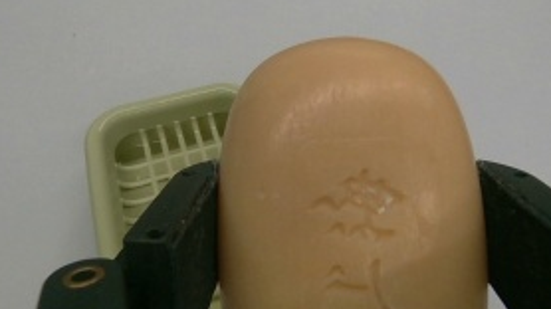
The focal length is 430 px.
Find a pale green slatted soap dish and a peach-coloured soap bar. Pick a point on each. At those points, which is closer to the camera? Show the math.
Pale green slatted soap dish: at (155, 135), depth: about 21.9 cm
Peach-coloured soap bar: at (351, 242), depth: about 7.6 cm
Compare the depths: 7.6 < 21.9
Answer: peach-coloured soap bar
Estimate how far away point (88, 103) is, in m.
0.248
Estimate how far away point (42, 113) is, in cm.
24.2
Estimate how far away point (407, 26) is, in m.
0.299
